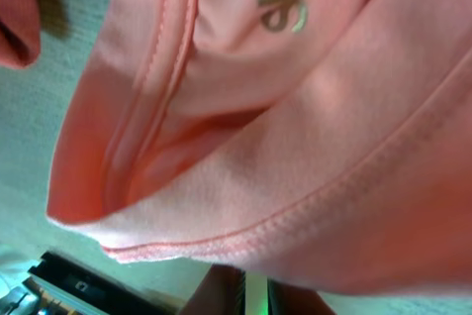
Aligning the fingers with the pink cloth near [319, 133], as seen in the wrist camera, takes a vertical move of 0.043 meters up.
Measured against the claw, the pink cloth near [319, 133] lies right.
